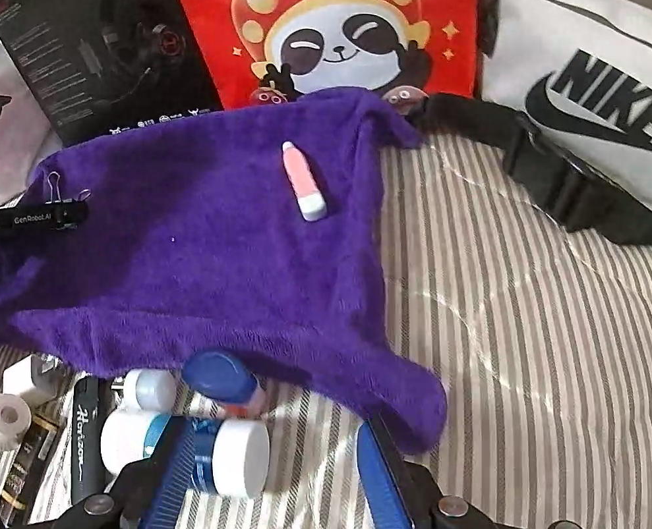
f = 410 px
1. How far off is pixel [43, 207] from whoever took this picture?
About 23.3 centimetres
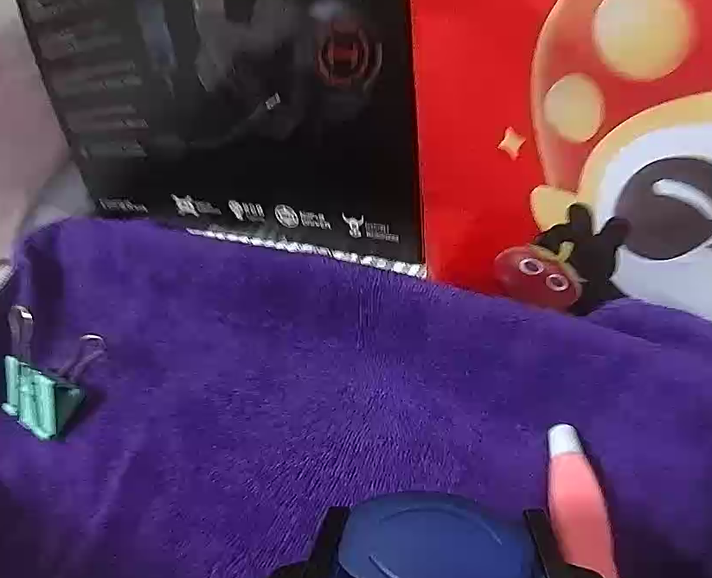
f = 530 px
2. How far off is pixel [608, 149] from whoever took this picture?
About 14.2 centimetres
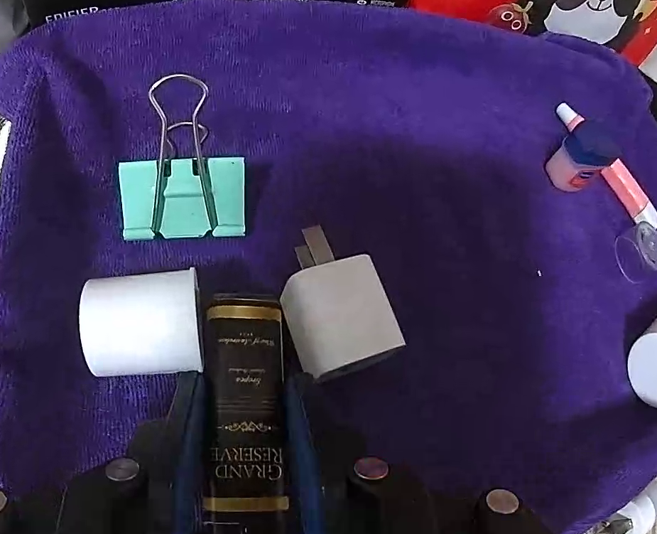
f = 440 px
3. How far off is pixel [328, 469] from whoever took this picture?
About 8.0 centimetres
